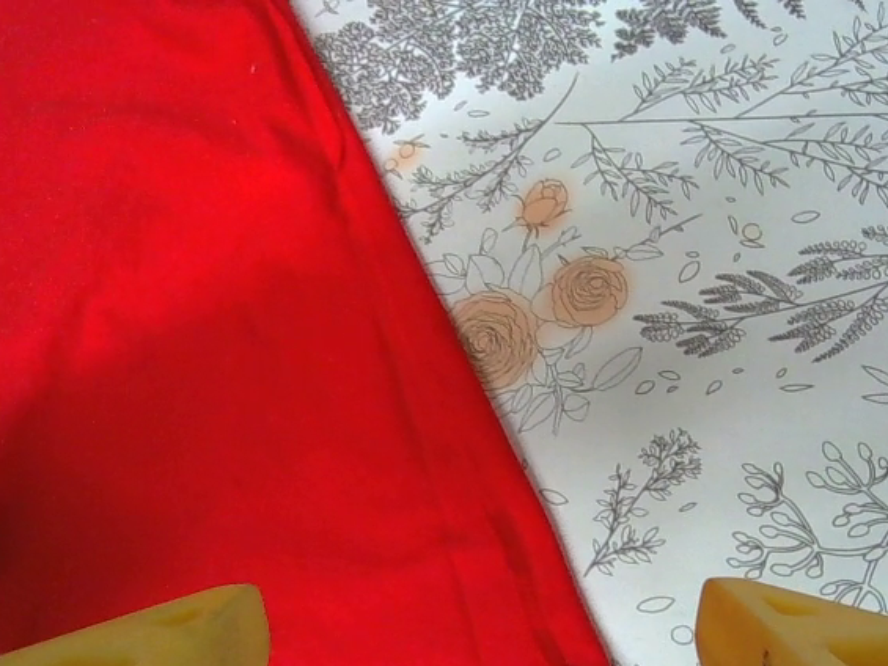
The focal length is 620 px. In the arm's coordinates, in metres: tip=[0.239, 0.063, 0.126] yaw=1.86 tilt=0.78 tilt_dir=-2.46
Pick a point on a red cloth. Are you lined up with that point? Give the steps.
Red cloth: pixel (223, 391)
Going straight down, the gripper lands at: (604, 574)
Offset right in the picture: about -0.152 m
Offset up in the picture: about 0.074 m
Picture right, in the arm's axes = (cos(yaw), sin(yaw)) = (cos(1.86), sin(1.86)) = (-0.285, 0.958)
Picture up, in the arm's axes = (-sin(yaw), cos(yaw)) = (-0.958, -0.285)
Move = offset right * picture right + offset up * picture up = -0.152 * (-0.285, 0.958) + 0.074 * (-0.958, -0.285) = (-0.028, -0.167) m
New position = tip + move = (0.239, 0.063) + (-0.028, -0.167) = (0.211, -0.104) m
Length of the move = sqrt((-0.028)^2 + (-0.167)^2) = 0.169 m
Lined up (within 0.02 m)? 0.169 >= 0.02, so no
